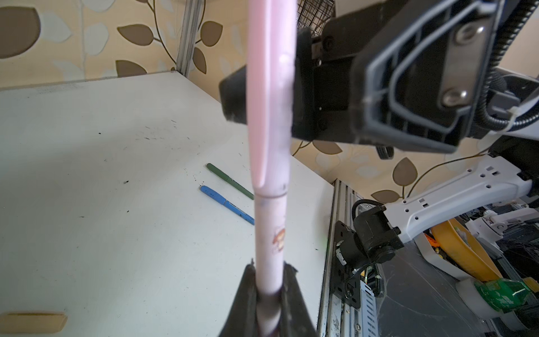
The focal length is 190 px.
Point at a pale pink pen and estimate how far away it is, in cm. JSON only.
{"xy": [272, 14], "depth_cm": 4.5}
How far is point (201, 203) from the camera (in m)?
0.384
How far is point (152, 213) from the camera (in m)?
0.326
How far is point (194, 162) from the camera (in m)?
0.445
